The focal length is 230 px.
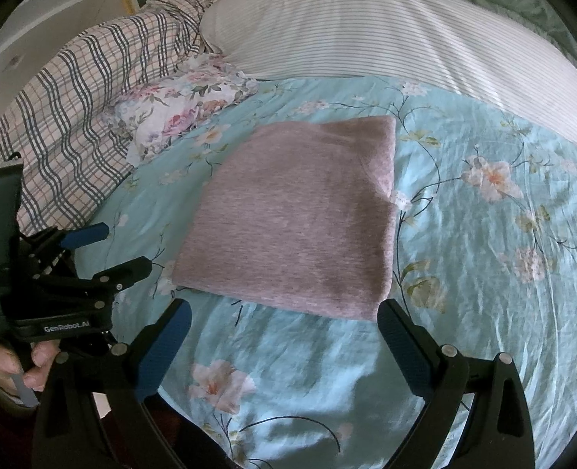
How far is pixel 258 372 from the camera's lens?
17.5 cm

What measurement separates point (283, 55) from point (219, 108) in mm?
243

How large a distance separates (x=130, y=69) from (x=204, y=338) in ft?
2.41

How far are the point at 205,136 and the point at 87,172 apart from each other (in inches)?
13.15

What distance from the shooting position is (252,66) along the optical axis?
0.60m

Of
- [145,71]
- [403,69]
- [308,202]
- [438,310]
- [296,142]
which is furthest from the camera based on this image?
[145,71]

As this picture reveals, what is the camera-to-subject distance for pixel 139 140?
51.6cm

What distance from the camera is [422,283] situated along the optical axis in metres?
0.19

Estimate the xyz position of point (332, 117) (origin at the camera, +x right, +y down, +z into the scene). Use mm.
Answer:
(86, -225, 409)

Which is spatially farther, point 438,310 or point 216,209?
point 216,209

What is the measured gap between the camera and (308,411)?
14.8 centimetres

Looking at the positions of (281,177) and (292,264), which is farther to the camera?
(281,177)

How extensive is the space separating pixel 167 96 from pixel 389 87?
1.903 feet

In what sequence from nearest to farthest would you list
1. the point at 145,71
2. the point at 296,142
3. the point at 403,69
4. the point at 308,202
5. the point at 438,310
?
the point at 438,310
the point at 308,202
the point at 296,142
the point at 403,69
the point at 145,71

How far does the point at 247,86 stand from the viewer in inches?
24.37

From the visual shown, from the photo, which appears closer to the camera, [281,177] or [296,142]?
[281,177]

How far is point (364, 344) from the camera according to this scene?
0.555 ft

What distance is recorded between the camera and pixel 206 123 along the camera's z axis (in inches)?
22.28

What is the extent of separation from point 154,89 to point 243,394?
735 millimetres

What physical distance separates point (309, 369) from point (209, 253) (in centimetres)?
14.6

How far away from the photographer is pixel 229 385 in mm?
171

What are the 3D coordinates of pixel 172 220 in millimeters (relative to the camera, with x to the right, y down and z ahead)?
(-179, -22, 332)

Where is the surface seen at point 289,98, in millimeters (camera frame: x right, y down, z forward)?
(4, -332, 507)
